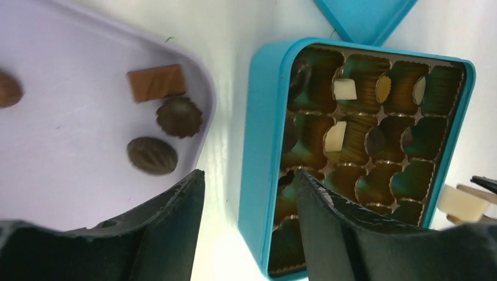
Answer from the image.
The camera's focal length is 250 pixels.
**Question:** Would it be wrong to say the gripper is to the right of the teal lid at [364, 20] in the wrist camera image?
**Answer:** yes

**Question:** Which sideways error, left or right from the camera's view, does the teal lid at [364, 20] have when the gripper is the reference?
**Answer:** right

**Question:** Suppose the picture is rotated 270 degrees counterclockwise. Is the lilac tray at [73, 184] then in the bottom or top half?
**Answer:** top

